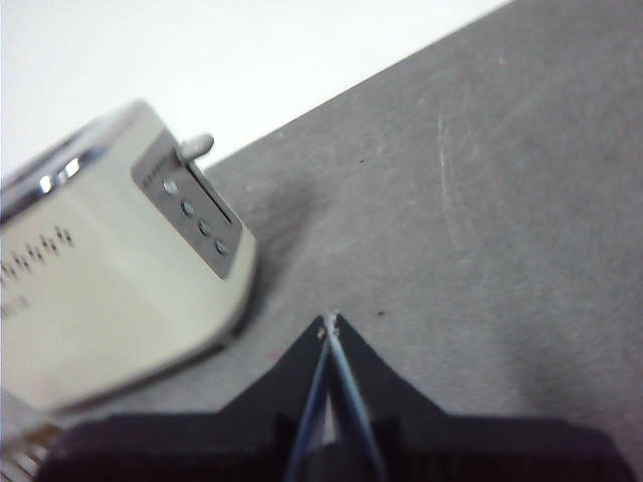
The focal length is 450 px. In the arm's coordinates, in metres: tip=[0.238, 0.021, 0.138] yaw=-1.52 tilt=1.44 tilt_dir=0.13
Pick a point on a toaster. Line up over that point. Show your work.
Toaster: at (131, 261)
Going straight down, the gripper lands: below the picture
Gap right in the picture ≈ -0.165 m
Gap up in the picture ≈ 0.177 m
Picture right, in the arm's axes = (cos(yaw), sin(yaw)) = (cos(-1.52), sin(-1.52)) = (0.051, -0.999)
Picture up, in the arm's axes = (-sin(yaw), cos(yaw)) = (0.999, 0.051)
Move = gap right × picture right + gap up × picture up = -0.165 × (0.051, -0.999) + 0.177 × (0.999, 0.051) = (0.168, 0.174) m
New position = tip + move = (0.238, 0.021) + (0.168, 0.174) = (0.406, 0.195) m
Distance to move = √(0.168² + 0.174²) = 0.242 m
Lined up already (within 0.02 m)? 0.242 ≥ 0.02, so no
